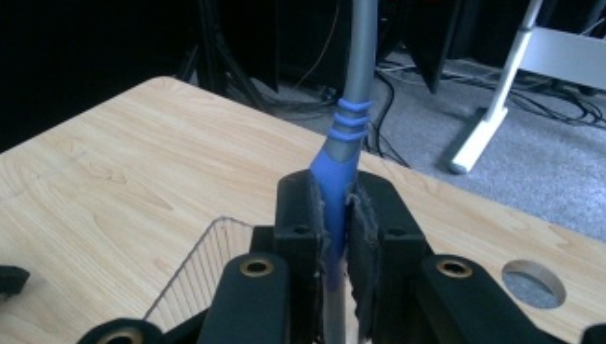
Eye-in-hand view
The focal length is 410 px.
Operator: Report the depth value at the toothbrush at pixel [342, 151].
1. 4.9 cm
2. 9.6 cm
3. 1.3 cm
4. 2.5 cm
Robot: 2. 9.6 cm
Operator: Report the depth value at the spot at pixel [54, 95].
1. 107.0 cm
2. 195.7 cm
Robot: 1. 107.0 cm
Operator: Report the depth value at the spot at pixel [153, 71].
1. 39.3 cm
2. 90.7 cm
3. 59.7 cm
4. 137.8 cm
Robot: 4. 137.8 cm
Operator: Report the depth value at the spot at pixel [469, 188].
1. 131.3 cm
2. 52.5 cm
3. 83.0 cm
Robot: 1. 131.3 cm
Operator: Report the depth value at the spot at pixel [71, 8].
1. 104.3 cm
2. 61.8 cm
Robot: 1. 104.3 cm
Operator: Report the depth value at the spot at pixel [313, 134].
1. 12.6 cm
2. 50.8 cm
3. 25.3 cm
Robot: 2. 50.8 cm
